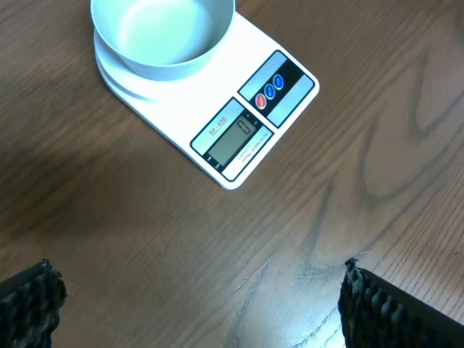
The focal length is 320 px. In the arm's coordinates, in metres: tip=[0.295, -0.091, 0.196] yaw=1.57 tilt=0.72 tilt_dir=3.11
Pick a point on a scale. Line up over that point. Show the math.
Scale: pixel (224, 111)
Spot straight below the gripper: (195, 268)
Offset right in the image ≈ 0.025 m
Offset up in the image ≈ 0.148 m
Image right, in the arm's axes = (cos(yaw), sin(yaw)) = (cos(1.57), sin(1.57)) = (0.001, 1.000)
Image up, in the arm's axes = (-sin(yaw), cos(yaw)) = (-1.000, 0.001)
Move = offset right × image right + offset up × image up = 0.025 × (0.001, 1.000) + 0.148 × (-1.000, 0.001) = (-0.148, 0.025) m
Target = tip + move = (0.295, -0.091) + (-0.148, 0.025) = (0.147, -0.066) m
Length of the move = √((-0.148)² + 0.025²) = 0.150 m
Lined up to begin with (within 0.02 m)? 0.150 ≥ 0.02, so no
